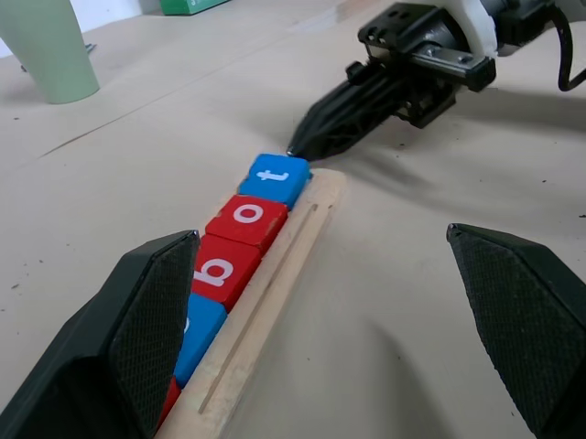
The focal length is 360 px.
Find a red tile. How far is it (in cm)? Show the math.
Location: (249, 219)
Opposite edges: (221, 209), (277, 231)
Size in pixels = sqrt((277 - 221)^2 + (231 - 209)^2) = 60 px
Actual size ≈ 3.0 cm
Depth = focal length * actual size / size in pixels = 360 * 3.0 / 60 = 18.0 cm
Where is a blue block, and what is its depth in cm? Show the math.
Location: (277, 178)
Opposite edges: (250, 170), (303, 186)
Size in pixels = sqrt((303 - 250)^2 + (186 - 170)^2) = 55 px
Actual size ≈ 3.0 cm
Depth = focal length * actual size / size in pixels = 360 * 3.0 / 55 = 19.6 cm
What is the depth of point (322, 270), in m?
0.16
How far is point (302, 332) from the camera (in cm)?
13.6
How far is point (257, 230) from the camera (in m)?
0.16
